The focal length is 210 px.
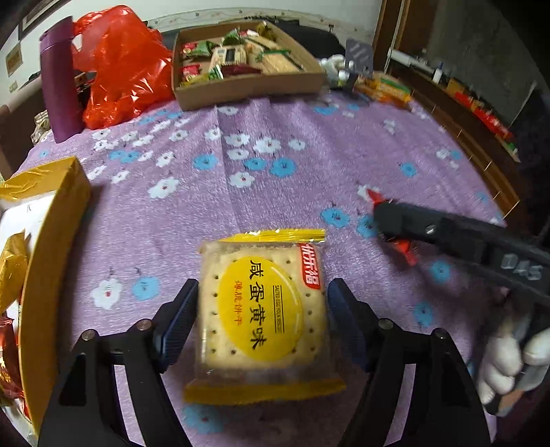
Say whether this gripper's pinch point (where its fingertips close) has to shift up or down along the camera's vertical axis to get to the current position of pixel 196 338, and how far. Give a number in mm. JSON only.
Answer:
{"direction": "down", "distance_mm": 20}

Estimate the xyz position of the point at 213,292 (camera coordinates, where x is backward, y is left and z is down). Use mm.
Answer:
(-99, 26, 33)

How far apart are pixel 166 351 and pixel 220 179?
137 mm

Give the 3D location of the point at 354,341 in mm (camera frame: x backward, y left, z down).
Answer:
(-68, -34, 45)

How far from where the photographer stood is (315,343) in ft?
0.288

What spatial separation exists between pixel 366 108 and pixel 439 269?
28.6 cm

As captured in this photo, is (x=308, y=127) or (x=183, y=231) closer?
(x=183, y=231)

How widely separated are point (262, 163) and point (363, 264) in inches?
4.70

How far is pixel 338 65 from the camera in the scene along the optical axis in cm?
31.3

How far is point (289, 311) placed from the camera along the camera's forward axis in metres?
0.093

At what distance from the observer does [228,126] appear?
20.9 cm

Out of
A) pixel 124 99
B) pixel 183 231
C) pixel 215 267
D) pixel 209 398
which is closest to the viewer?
pixel 209 398

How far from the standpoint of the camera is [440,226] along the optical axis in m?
0.078

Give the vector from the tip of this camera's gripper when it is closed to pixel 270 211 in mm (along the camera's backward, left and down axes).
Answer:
(-26, -4, -45)

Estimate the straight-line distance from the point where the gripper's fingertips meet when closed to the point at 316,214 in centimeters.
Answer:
6.5

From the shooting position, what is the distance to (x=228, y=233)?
0.469 ft

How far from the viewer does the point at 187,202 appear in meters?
0.155

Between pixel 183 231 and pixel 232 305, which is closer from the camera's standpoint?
pixel 232 305

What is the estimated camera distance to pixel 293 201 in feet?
0.539

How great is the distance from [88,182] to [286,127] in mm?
218

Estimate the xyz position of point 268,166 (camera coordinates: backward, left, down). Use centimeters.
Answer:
(-18.3, -0.3, -5.2)

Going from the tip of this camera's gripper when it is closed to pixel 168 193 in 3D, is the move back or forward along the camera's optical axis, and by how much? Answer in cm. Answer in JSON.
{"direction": "forward", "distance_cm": 2.8}

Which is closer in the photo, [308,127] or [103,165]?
[103,165]

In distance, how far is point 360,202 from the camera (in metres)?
0.169

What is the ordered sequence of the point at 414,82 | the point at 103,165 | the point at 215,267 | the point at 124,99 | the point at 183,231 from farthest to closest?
the point at 414,82 > the point at 124,99 > the point at 103,165 > the point at 183,231 > the point at 215,267

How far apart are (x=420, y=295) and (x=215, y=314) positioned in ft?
0.481

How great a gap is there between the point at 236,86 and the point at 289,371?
27.4 cm
